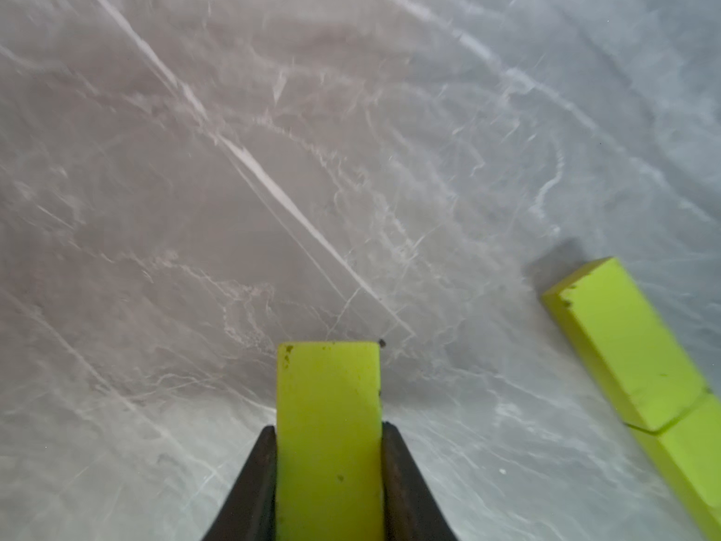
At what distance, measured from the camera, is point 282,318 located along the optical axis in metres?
0.146

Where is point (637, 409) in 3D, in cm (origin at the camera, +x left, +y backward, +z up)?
(-11.1, -13.7, -5.2)

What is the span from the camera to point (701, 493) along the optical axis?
5.28 inches

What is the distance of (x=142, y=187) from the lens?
15.2 cm

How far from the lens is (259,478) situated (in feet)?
0.235

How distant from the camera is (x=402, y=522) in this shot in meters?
0.067

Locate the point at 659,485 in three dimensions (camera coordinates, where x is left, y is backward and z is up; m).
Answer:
(-0.127, -0.148, -0.086)

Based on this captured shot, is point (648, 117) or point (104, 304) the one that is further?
point (648, 117)

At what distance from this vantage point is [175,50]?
16.5 cm

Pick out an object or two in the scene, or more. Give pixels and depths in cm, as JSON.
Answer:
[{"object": "lime-green rectangular block", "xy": [328, 379], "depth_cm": 9.1}]

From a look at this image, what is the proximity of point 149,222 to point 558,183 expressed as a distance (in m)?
0.207

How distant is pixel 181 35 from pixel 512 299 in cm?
22.0

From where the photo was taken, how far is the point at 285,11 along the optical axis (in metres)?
0.172

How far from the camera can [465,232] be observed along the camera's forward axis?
15.9cm

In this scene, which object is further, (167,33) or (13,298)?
(167,33)

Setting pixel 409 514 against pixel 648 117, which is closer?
pixel 409 514

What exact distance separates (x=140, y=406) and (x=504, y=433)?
16.6 cm

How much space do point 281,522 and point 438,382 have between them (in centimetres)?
8.9
